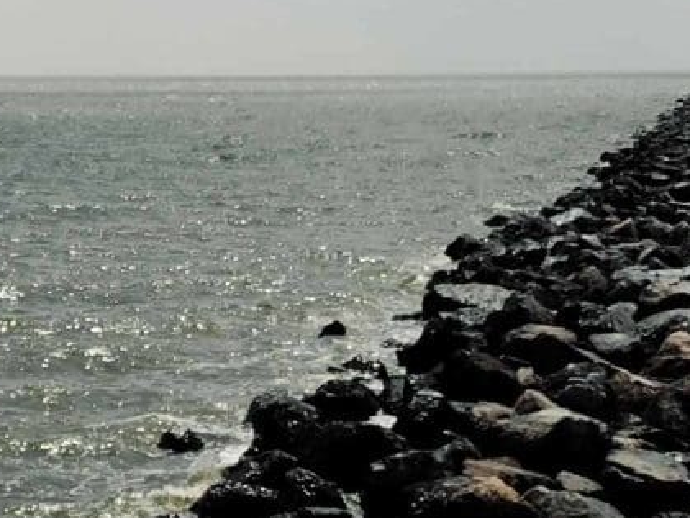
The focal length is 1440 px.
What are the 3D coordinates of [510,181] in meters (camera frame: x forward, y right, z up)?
(49.33, 5.43, 2.57)

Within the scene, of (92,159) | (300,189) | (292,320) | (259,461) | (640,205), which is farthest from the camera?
(92,159)

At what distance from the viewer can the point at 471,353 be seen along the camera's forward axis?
48.7 ft

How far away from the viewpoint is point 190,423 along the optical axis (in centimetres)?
1486

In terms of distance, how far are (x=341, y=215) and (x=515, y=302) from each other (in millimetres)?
19872

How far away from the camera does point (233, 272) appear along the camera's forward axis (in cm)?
2608

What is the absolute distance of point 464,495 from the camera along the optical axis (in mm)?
10348

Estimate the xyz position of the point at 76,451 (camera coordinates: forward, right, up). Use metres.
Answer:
(13.61, -2.57, -1.85)

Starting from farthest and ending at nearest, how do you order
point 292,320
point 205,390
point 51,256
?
point 51,256
point 292,320
point 205,390

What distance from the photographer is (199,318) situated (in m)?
21.1

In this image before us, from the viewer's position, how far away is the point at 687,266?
894 inches

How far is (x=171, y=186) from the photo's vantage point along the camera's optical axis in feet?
151

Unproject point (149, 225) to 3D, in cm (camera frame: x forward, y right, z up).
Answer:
(3398, -461, 80)

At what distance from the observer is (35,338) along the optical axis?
755 inches

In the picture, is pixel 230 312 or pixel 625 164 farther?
pixel 625 164

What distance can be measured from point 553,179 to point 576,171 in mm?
3656

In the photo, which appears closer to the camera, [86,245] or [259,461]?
[259,461]

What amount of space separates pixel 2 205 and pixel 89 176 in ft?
39.2

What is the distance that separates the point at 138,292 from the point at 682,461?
504 inches

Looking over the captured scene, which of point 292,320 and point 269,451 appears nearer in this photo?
point 269,451

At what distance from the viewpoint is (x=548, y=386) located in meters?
14.4

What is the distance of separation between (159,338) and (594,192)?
63.7ft

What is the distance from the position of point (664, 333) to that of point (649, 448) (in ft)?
14.1
